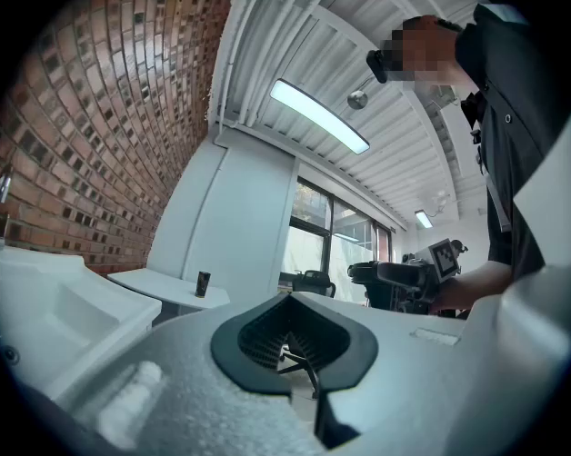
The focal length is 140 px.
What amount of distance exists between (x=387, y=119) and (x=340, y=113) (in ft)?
2.073

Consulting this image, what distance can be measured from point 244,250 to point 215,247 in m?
0.301

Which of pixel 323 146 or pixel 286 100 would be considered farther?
pixel 323 146

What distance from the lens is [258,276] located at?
142.9 centimetres

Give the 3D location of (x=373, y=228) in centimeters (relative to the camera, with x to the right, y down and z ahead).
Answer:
(223.9, 1.5, 315.9)

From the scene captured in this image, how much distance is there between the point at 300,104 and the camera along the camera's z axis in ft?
3.329

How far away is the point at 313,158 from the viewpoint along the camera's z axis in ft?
6.541

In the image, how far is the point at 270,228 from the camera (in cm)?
159.7

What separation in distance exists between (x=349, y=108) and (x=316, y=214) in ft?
5.461

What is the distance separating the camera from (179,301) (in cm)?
59.5

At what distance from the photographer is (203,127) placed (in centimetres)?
121.4

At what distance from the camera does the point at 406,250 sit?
3285 mm

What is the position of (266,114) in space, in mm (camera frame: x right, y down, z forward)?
(-257, -1562, 1562)

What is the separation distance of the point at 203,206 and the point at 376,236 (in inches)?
144.87

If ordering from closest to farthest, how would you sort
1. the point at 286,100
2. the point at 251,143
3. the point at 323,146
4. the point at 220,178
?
the point at 286,100, the point at 220,178, the point at 251,143, the point at 323,146

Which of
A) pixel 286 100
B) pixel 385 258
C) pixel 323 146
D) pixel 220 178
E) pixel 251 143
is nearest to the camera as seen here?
pixel 286 100

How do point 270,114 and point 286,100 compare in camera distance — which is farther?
point 270,114

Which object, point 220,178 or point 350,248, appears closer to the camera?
point 220,178

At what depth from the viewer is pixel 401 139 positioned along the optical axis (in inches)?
54.71

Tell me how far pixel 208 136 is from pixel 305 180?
1.663m

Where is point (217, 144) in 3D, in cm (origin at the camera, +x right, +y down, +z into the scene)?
(-85.7, -105.3, 147.5)

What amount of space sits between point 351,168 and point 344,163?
0.192 meters

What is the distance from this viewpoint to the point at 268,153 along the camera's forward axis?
1795 mm
